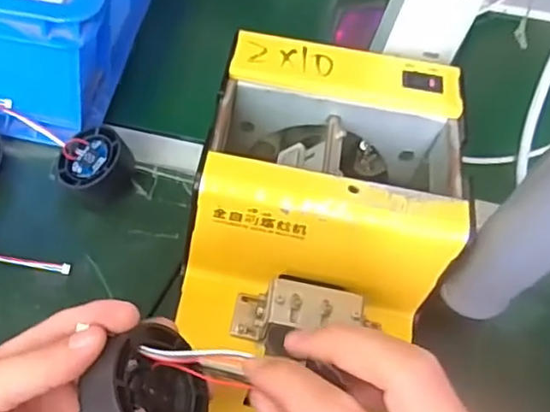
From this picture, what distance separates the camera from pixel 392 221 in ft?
0.963

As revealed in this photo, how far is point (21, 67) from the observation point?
44.9 centimetres

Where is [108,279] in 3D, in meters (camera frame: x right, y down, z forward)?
(-0.113, 0.049, 0.403)

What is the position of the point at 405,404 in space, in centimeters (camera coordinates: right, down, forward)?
(4.1, 6.4, 20.3)

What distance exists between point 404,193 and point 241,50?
12.0cm

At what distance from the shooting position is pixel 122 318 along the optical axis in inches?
9.09

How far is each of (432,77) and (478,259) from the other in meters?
0.111

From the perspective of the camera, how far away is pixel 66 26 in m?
0.406

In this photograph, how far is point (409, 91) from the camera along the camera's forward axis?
35.7cm

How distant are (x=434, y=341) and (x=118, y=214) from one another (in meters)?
0.245

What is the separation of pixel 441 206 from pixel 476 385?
0.665 feet

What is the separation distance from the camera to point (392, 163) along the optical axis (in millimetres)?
377

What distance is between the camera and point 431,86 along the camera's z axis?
1.182 ft

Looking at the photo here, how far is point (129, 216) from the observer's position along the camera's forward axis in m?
0.448

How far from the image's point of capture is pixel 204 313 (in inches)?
12.36

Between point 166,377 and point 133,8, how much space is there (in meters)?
0.449

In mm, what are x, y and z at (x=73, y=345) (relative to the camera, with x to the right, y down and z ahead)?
(-77, 54, 223)

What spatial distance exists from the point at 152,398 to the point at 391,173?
20.5 cm
